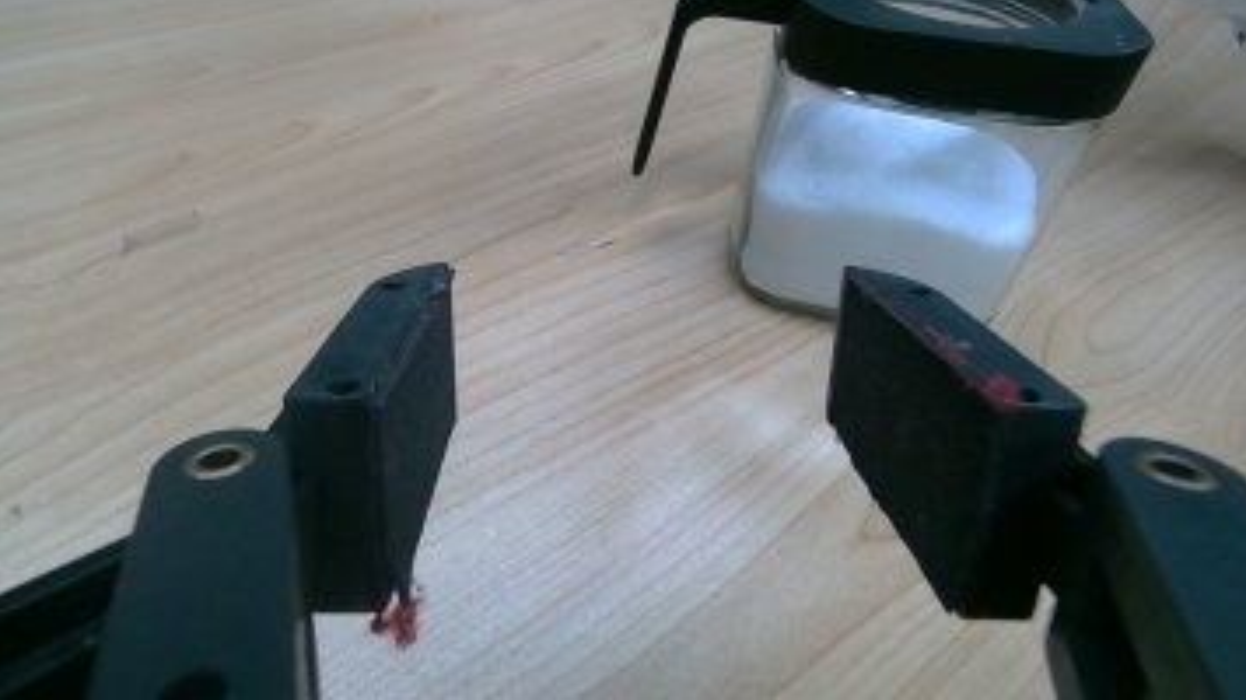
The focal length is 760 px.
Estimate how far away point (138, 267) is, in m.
0.210
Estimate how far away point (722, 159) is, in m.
0.267
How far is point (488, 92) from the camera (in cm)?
29.6
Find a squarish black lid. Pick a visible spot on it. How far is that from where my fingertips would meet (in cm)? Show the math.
Where the fingertips would meet: at (636, 331), depth ≈ 11.4 cm
Squarish black lid: at (1020, 43), depth ≈ 14.9 cm
Forward = object depth − fingertip depth = 14.9 − 11.4 = 3.5 cm
Right of the fingertips ≈ 7.9 cm
Down from the fingertips ≈ -5.4 cm
Straight-line distance = √(forward² + right² + down²) = √(3.5² + 7.9² + (-5.4)²) = 10.2 cm
